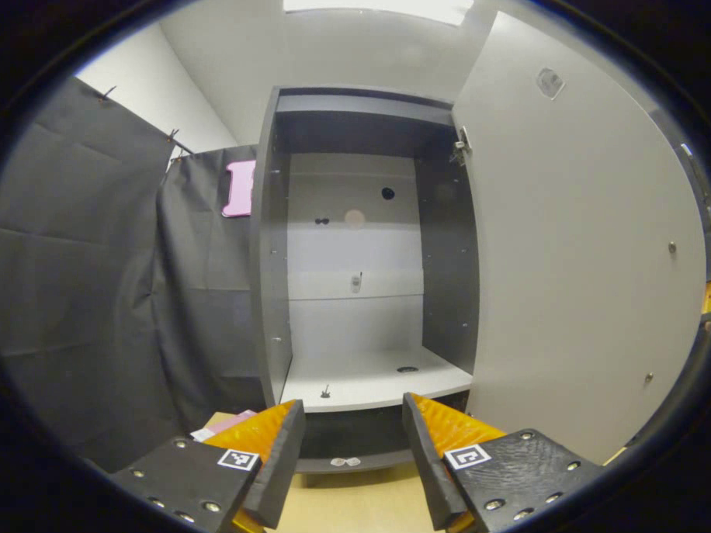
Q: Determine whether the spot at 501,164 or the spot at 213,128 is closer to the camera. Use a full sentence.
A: Out of the spot at 501,164 and the spot at 213,128, closest to the camera is the spot at 501,164.
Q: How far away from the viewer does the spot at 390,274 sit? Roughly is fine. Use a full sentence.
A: In this image, the depth of the spot at 390,274 is roughly 64 cm.
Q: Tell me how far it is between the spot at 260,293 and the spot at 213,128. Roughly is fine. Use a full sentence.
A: Measured in 3D, the distance from the spot at 260,293 to the spot at 213,128 is 261 cm.
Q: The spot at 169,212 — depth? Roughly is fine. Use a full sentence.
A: The camera sees the spot at 169,212 at a depth of 85 cm.
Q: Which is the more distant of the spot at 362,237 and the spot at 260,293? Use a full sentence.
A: In terms of distance to the camera, between the spot at 362,237 and the spot at 260,293 the larger belongs to the spot at 362,237.
